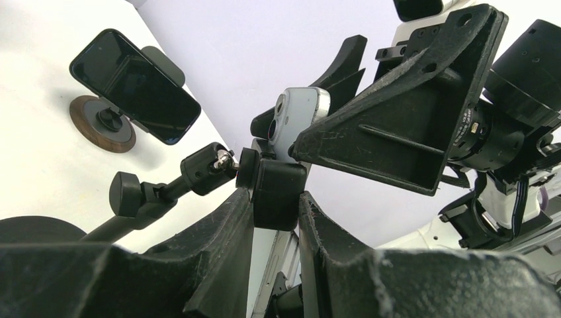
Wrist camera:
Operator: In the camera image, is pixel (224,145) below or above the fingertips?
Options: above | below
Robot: above
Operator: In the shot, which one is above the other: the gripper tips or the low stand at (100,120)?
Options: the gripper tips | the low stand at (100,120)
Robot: the low stand at (100,120)
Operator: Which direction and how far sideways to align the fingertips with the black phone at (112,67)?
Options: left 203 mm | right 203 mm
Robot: left 203 mm
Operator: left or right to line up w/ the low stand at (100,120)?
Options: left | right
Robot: left
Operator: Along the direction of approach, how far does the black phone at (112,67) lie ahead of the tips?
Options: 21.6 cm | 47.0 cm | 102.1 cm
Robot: 21.6 cm
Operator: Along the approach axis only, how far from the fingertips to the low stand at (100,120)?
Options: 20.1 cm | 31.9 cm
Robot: 20.1 cm
